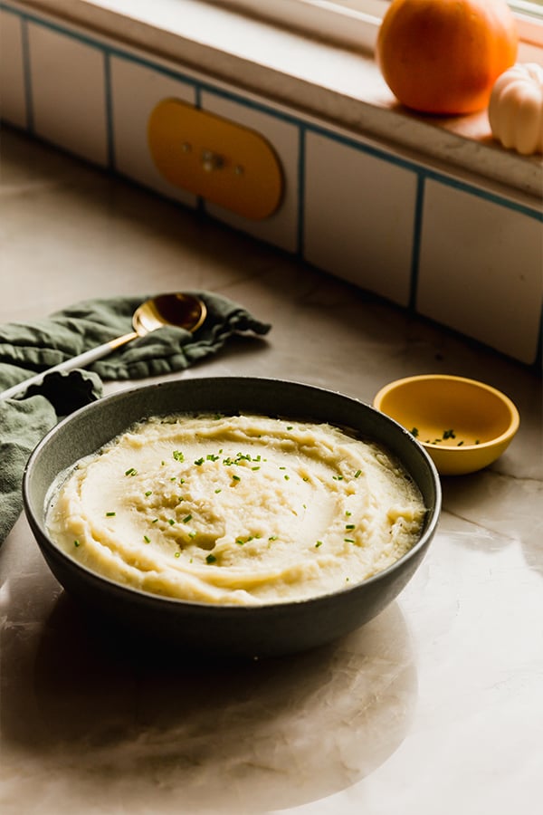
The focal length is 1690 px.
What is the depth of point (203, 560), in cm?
87.5
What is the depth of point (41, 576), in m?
0.946
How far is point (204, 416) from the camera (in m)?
0.997
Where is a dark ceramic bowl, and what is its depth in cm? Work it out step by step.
Position in the image: (200, 616)
Endpoints: (26, 500), (428, 543)
Apparent size = sqrt((428 - 26)^2 + (543 - 500)^2) = 404 px
Physical size ≈ 20.5 cm
Depth = focal length * physical size / apparent size = 1690 * 20.5 / 404 = 85.8 cm
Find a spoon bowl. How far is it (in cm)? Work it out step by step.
Position in the image: (169, 312)
Endpoints: (132, 319), (205, 308)
Apparent size = sqrt((205 - 132)^2 + (319 - 308)^2) = 74 px
Physical size ≈ 5.3 cm
Depth = focal length * physical size / apparent size = 1690 * 5.3 / 74 = 121.0 cm
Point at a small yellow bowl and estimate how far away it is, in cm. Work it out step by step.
Position in the image: (452, 419)
Endpoints: (379, 390), (509, 441)
Apparent size = sqrt((509 - 379)^2 + (441 - 390)^2) = 140 px
Physical size ≈ 8.9 cm
Depth = focal length * physical size / apparent size = 1690 * 8.9 / 140 = 107.4 cm
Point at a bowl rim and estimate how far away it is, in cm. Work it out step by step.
Position in the image: (232, 608)
Endpoints: (25, 495), (438, 510)
Apparent size = sqrt((438 - 25)^2 + (510 - 495)^2) = 413 px
Physical size ≈ 21.1 cm
Depth = focal length * physical size / apparent size = 1690 * 21.1 / 413 = 86.3 cm
